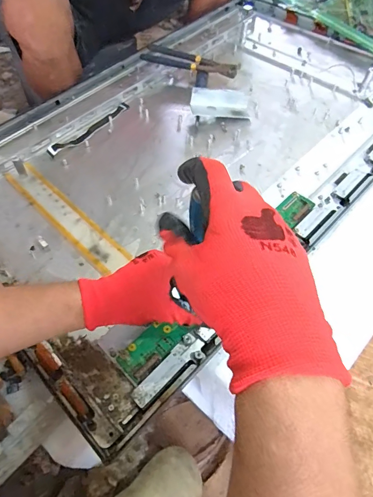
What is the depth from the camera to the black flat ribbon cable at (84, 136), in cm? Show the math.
Opposite edges: (48, 154), (129, 106)
Actual size across the line of sight ~ 19.5 cm
Size in the image = sqrt((129 - 48)**2 + (154 - 106)**2) = 94 px
Focal length ~ 350 px
Depth = focal length * actual size / size in the image = 350 * 19.5 / 94 = 72.6 cm
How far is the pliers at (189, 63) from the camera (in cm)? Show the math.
Opposite edges: (144, 52), (237, 73)
Actual size across the line of sight ~ 22.6 cm
Size in the image = sqrt((237 - 144)**2 + (73 - 52)**2) = 95 px
Depth = focal length * actual size / size in the image = 350 * 22.6 / 95 = 83.3 cm
